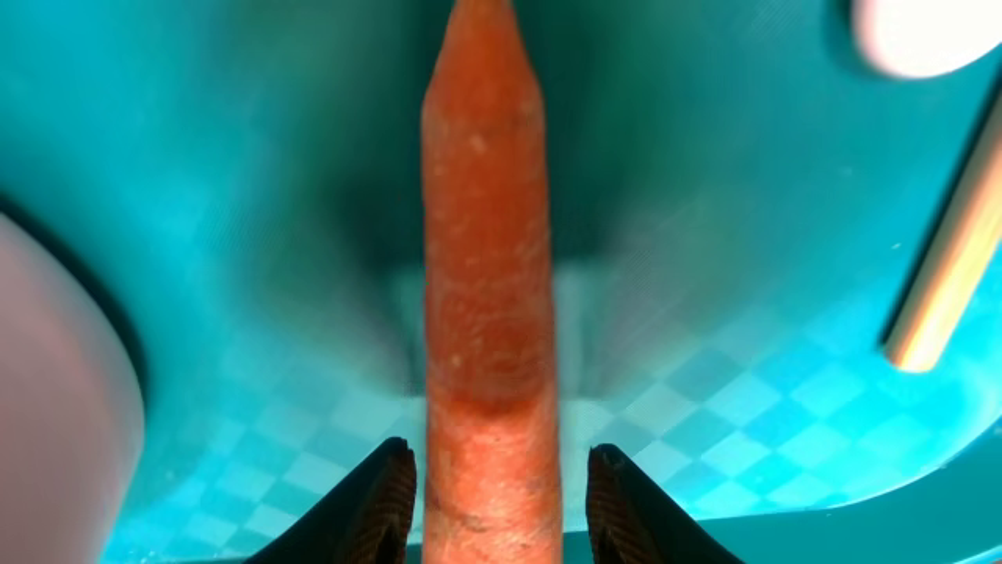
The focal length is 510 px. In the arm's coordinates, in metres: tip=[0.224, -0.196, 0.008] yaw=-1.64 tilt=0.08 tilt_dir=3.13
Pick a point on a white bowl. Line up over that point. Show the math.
White bowl: pixel (57, 409)
Spot straight below the gripper: (497, 464)
Offset right in the picture ≈ -0.066 m
Offset up in the picture ≈ 0.023 m
Picture right, in the arm's axes = (cos(yaw), sin(yaw)) = (cos(-1.64), sin(-1.64)) = (-0.069, -0.998)
Picture up, in the arm's axes = (-sin(yaw), cos(yaw)) = (0.998, -0.069)
Move = offset right · picture right + offset up · picture up = -0.066 · (-0.069, -0.998) + 0.023 · (0.998, -0.069) = (0.028, 0.064) m
Goal = tip + move = (0.224, -0.196) + (0.028, 0.064) = (0.252, -0.132) m
Distance to move = √(0.028² + 0.064²) = 0.070 m
Lined up to begin with (within 0.02 m)? 0.070 ≥ 0.02, so no
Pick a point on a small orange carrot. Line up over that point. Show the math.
Small orange carrot: pixel (489, 282)
Spot straight below the gripper: (497, 464)
Offset right in the picture ≈ -0.002 m
Offset up in the picture ≈ 0.041 m
Picture right, in the arm's axes = (cos(yaw), sin(yaw)) = (cos(-1.64), sin(-1.64)) = (-0.069, -0.998)
Picture up, in the arm's axes = (-sin(yaw), cos(yaw)) = (0.998, -0.069)
Move = offset right · picture right + offset up · picture up = -0.002 · (-0.069, -0.998) + 0.041 · (0.998, -0.069) = (0.041, -0.001) m
Goal = tip + move = (0.224, -0.196) + (0.041, -0.001) = (0.265, -0.197) m
Distance to move = √(0.041² + (-0.001)²) = 0.041 m
Lined up to begin with (within 0.02 m)? 0.041 ≥ 0.02, so no
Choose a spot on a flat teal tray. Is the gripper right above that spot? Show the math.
Flat teal tray: pixel (736, 173)
Spot straight below the gripper: (497, 464)
Offset right in the picture ≈ 0.036 m
Offset up in the picture ≈ 0.053 m
Picture right, in the arm's axes = (cos(yaw), sin(yaw)) = (cos(-1.64), sin(-1.64)) = (-0.069, -0.998)
Picture up, in the arm's axes = (-sin(yaw), cos(yaw)) = (0.998, -0.069)
Move = offset right · picture right + offset up · picture up = 0.036 · (-0.069, -0.998) + 0.053 · (0.998, -0.069) = (0.050, -0.040) m
Goal = tip + move = (0.224, -0.196) + (0.050, -0.040) = (0.274, -0.236) m
Distance to move = √(0.050² + (-0.040)²) = 0.064 m
Lined up (within 0.02 m)? 0.064 ≥ 0.02, so no
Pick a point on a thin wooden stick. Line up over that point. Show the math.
Thin wooden stick: pixel (947, 268)
Spot straight below the gripper: (497, 464)
Offset right in the picture ≈ 0.075 m
Offset up in the picture ≈ 0.038 m
Picture right, in the arm's axes = (cos(yaw), sin(yaw)) = (cos(-1.64), sin(-1.64)) = (-0.069, -0.998)
Picture up, in the arm's axes = (-sin(yaw), cos(yaw)) = (0.998, -0.069)
Move = offset right · picture right + offset up · picture up = 0.075 · (-0.069, -0.998) + 0.038 · (0.998, -0.069) = (0.033, -0.077) m
Goal = tip + move = (0.224, -0.196) + (0.033, -0.077) = (0.257, -0.273) m
Distance to move = √(0.033² + (-0.077)²) = 0.084 m
Lined up to begin with (within 0.02 m)? 0.084 ≥ 0.02, so no
